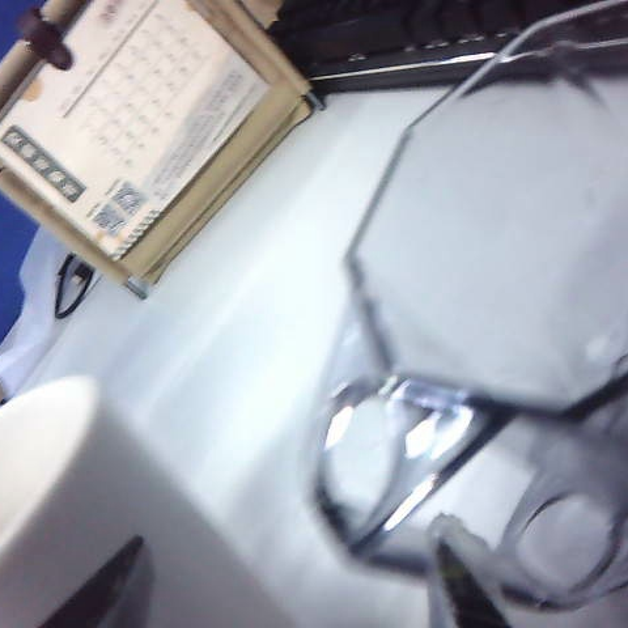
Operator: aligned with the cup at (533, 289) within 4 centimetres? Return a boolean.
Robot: False
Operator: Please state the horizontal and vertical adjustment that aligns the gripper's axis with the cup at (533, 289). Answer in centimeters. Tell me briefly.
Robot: Move the gripper 7 centimetres right and 2 centimetres down.
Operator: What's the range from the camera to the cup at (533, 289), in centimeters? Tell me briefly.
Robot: About 21 centimetres.
